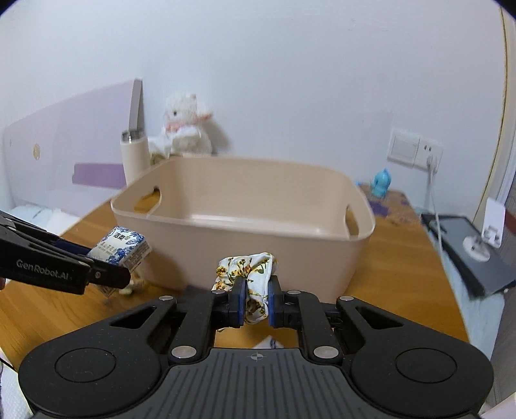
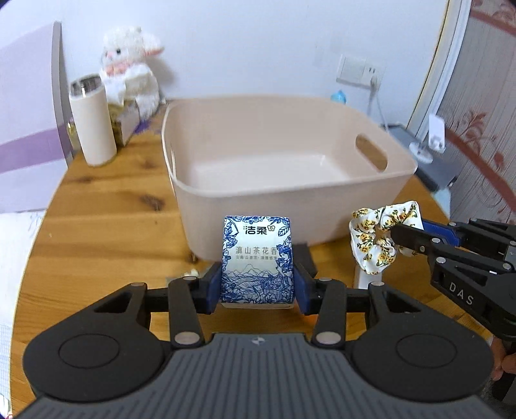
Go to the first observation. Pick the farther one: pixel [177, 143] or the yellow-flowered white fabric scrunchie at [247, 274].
Pixel [177, 143]
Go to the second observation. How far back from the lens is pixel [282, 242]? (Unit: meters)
0.148 m
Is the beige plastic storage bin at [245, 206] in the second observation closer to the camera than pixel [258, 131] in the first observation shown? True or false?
True
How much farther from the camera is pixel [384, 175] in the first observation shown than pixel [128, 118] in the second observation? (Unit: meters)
0.143 m
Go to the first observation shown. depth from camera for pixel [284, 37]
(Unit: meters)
0.492 m
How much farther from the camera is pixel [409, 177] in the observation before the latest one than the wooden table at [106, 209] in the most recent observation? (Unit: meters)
0.304 m
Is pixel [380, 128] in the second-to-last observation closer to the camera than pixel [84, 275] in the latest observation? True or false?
False
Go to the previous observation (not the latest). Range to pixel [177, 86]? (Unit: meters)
0.634 m
